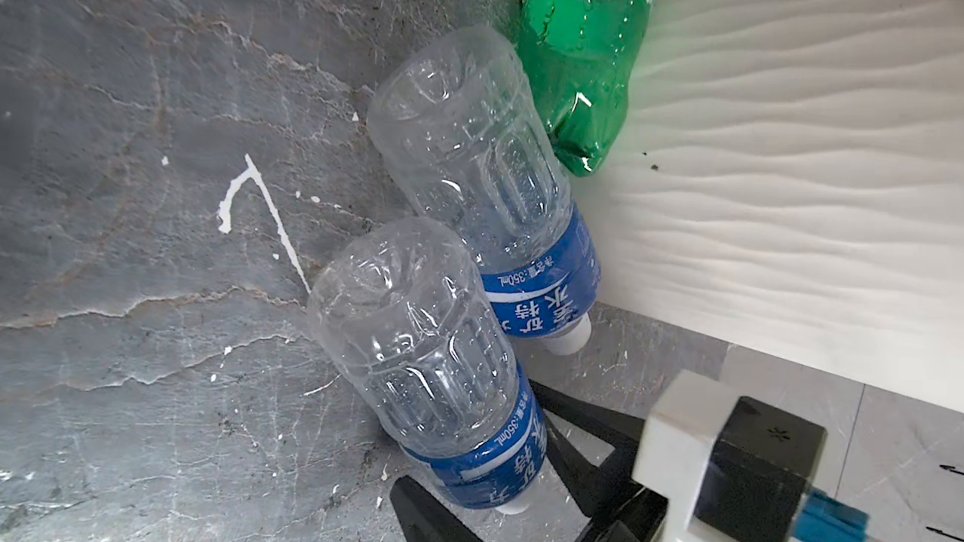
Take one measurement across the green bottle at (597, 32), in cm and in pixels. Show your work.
Physical size ~ 5.8 cm
Endpoints: (519, 13), (641, 43)
Apparent size = sqrt((641 - 519)**2 + (43 - 13)**2) = 126 px
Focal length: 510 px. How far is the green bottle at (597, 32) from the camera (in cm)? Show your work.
Depth = focal length * physical size / apparent size = 510 * 5.8 / 126 = 23.5 cm
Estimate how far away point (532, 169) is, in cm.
19.0
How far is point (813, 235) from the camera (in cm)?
22.1
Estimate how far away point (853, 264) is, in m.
0.216
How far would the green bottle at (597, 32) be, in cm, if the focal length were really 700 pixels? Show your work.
Depth = focal length * physical size / apparent size = 700 * 5.8 / 126 = 32.2 cm
